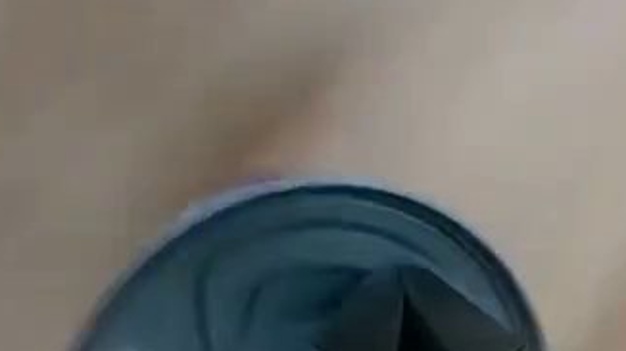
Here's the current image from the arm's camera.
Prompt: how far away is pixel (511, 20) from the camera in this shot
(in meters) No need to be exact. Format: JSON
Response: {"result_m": 0.13}

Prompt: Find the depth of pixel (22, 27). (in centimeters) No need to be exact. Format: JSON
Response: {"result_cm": 12}

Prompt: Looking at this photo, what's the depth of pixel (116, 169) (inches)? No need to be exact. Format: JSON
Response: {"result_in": 5}

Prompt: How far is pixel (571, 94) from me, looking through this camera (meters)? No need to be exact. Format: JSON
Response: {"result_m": 0.13}

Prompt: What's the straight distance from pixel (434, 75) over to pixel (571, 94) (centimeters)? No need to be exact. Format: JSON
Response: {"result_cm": 3}

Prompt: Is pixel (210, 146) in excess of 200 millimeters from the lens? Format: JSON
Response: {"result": false}

